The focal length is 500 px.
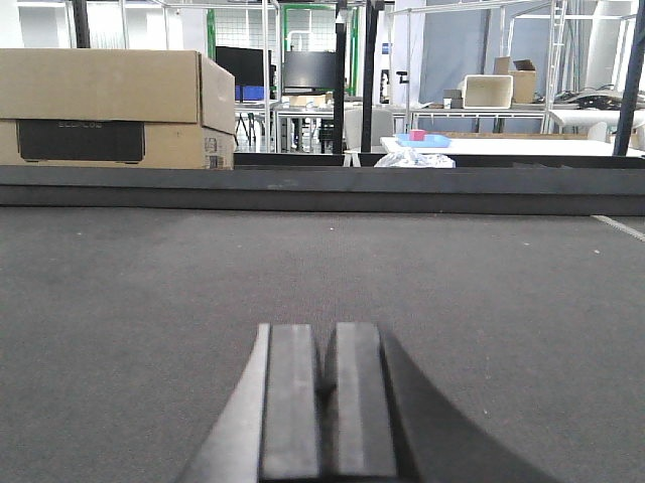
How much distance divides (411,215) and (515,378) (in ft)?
1.625

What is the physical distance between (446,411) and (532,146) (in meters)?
2.228

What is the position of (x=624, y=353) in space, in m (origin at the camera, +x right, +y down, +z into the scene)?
(0.270, 0.115, 0.451)

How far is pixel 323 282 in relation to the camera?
1.980 feet

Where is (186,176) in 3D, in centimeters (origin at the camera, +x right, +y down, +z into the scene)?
(-24.6, -8.9, 90.6)

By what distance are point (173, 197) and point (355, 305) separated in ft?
1.693

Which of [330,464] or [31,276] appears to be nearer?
[330,464]

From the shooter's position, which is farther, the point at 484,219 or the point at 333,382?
the point at 484,219

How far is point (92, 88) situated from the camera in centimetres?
90.3

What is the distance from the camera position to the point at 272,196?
0.916 meters

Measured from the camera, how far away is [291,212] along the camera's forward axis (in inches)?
35.88

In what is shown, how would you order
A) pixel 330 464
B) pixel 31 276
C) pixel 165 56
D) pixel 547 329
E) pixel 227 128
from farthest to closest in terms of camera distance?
pixel 227 128 → pixel 165 56 → pixel 31 276 → pixel 547 329 → pixel 330 464

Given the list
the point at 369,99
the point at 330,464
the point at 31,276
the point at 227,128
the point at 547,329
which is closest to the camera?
the point at 330,464

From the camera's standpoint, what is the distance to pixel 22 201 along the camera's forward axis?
0.942 metres

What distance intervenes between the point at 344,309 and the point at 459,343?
125 mm

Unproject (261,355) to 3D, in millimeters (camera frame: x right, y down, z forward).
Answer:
(-12, 27, 102)

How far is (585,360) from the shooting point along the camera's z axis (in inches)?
17.30

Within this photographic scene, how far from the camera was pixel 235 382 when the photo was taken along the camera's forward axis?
1.316ft

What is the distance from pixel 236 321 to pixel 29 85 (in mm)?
693

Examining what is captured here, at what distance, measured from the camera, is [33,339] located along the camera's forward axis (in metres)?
0.467

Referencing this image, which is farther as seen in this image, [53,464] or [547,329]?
[547,329]

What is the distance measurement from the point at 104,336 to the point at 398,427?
456mm

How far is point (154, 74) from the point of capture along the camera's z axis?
0.895 meters
